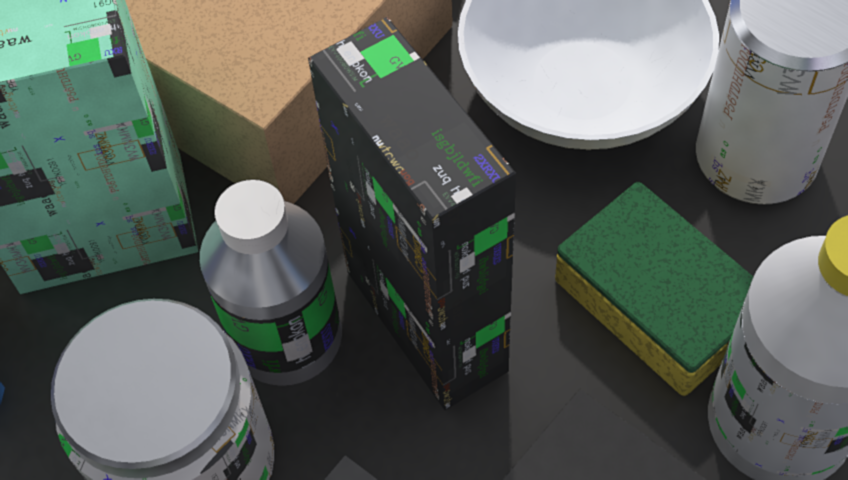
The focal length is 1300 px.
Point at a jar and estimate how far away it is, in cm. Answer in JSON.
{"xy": [159, 398], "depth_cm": 54.1}
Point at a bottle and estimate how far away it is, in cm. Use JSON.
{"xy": [271, 284], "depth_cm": 57.3}
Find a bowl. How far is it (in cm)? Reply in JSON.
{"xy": [588, 65], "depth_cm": 73.9}
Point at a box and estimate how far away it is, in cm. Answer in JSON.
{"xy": [419, 208], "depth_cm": 49.2}
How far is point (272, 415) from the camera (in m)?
0.642
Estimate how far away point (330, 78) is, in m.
0.520
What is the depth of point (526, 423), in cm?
63.4
